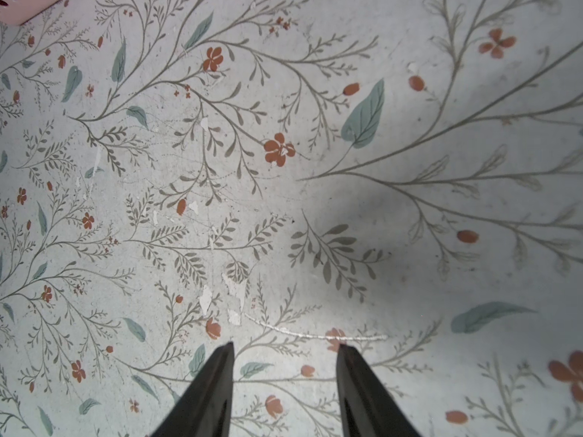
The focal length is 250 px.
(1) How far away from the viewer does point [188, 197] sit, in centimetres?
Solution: I'd estimate 17.7cm.
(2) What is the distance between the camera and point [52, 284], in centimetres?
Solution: It's roughly 23.5cm from the lens.
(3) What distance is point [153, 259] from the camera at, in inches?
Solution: The camera is 7.4in from point [153, 259].
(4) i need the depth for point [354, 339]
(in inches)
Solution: Roughly 5.4in from the viewpoint.
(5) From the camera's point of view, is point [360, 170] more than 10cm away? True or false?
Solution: true
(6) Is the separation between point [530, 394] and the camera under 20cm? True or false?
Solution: true
